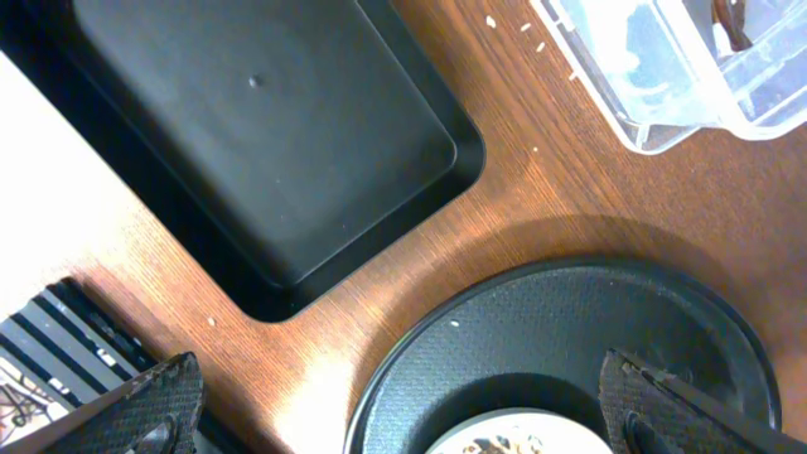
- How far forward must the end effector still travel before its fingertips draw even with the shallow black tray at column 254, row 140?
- Roughly 20.8 centimetres.
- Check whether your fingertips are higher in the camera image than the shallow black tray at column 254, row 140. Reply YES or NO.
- NO.
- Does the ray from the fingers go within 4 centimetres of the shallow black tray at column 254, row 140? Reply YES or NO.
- NO.
